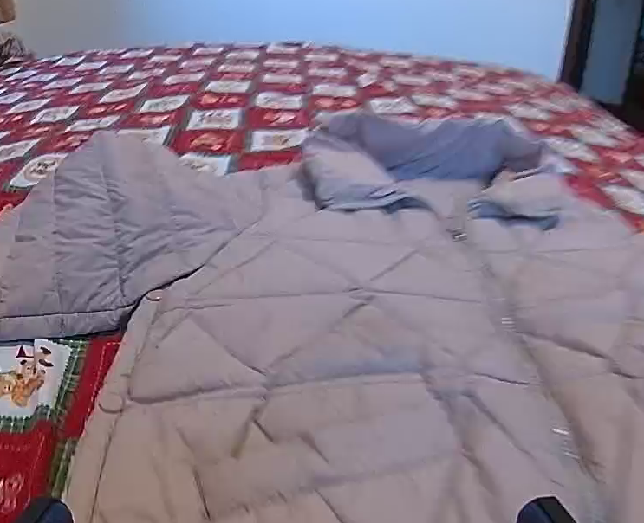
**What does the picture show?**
A pale quilted coat is spread out on a red patterned cover, with two dark gripper tips at the bottom edge.

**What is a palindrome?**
It is a word or phrase that reads the same forwards and backwards, such as "level".

**Need the farther of the spot at pixel (209, 320) and the spot at pixel (521, 55) from the camera.**
spot at pixel (521, 55)

**Tell me how far into the scene the pale lilac quilted puffer coat at pixel (331, 400) sits, measured from the camera. (Unit: mm) No need to be exact. Number only.**
269

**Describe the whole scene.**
A pale pinkish-grey padded coat with a bluish-looking collar lies spread out on a red, white and green patchwork-patterned cover. Behind it is a plain light blue wall, with a dark doorway or frame at the right. Two dark gripper tips poke in at the bottom of the view.

**From this vantage point, how far off is the spot at pixel (13, 300)? (Unit: mm) No need to be exact. Number only.**
334

